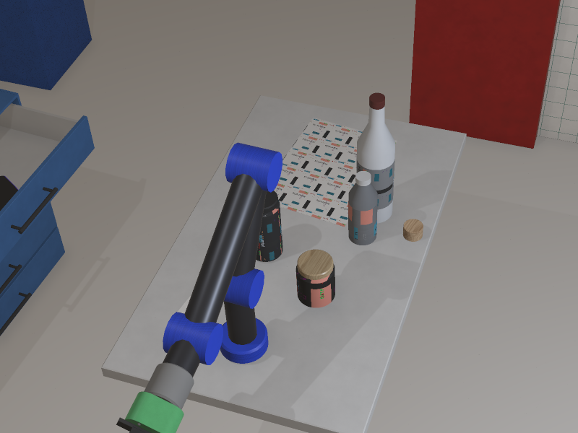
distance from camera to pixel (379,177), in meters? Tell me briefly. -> Around 1.99m.
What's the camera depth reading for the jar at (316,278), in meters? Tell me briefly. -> 1.87m from the camera.
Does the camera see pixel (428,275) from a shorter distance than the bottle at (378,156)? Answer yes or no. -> no
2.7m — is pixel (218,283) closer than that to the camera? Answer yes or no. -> yes
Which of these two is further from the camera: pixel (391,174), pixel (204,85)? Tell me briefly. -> Looks like pixel (204,85).
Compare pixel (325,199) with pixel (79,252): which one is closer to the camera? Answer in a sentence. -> The closer one is pixel (325,199).
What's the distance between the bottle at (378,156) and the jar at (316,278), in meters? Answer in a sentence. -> It's about 0.28m.
